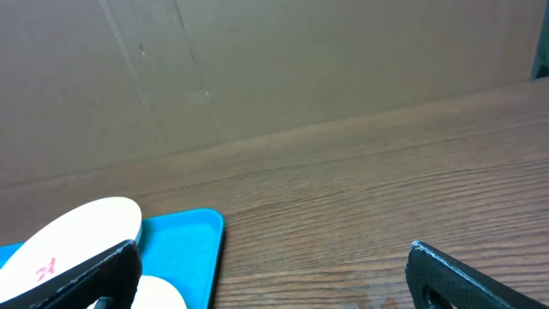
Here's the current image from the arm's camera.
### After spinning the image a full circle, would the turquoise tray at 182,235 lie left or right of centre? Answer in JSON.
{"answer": "left"}

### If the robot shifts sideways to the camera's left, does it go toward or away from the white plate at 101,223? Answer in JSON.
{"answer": "toward"}

